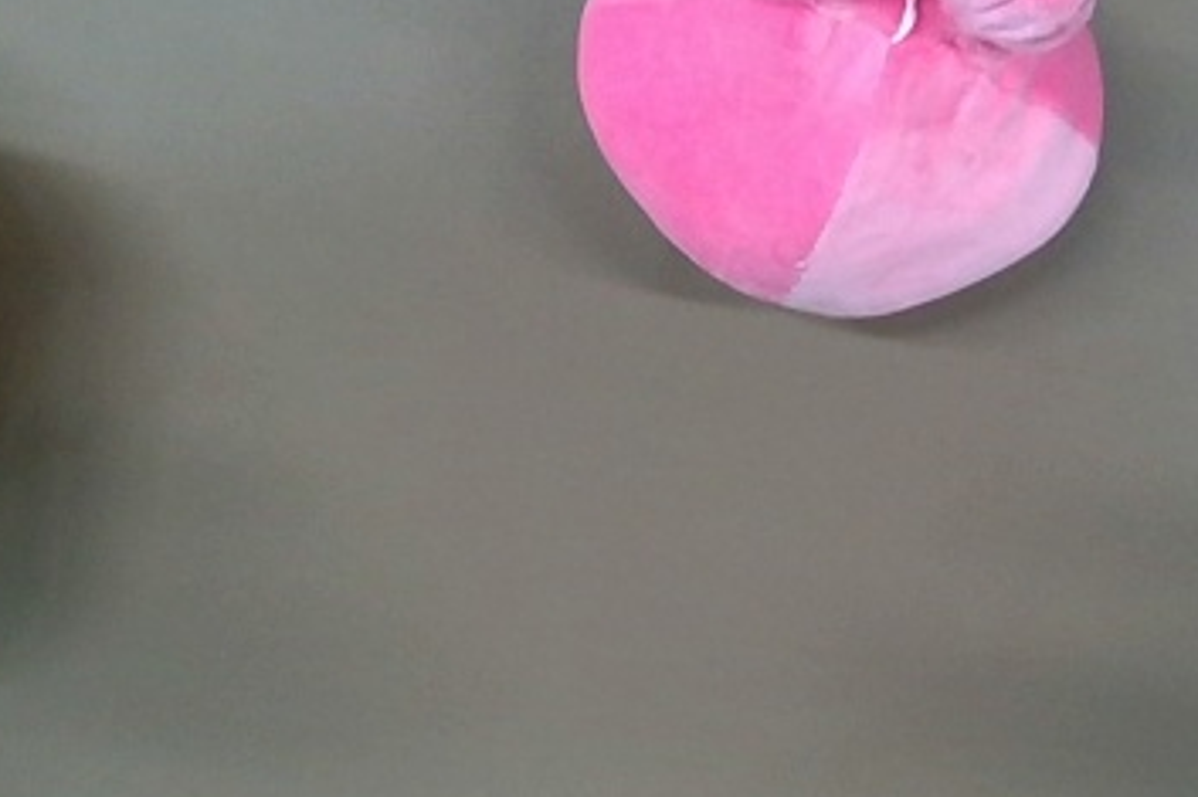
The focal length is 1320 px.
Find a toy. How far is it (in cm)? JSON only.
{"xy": [839, 62], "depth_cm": 39.0}
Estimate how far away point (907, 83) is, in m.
0.389
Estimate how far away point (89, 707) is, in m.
0.616
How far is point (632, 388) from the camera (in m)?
0.564
